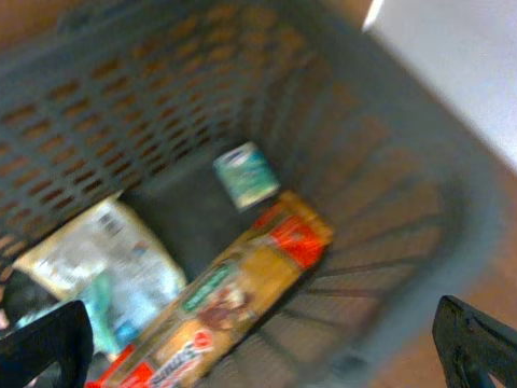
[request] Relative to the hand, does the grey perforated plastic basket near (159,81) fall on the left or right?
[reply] left
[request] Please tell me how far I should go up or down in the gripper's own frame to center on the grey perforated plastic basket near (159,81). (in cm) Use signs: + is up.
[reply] +2.4
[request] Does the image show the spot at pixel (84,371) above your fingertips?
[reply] no
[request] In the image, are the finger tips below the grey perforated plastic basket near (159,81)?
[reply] yes
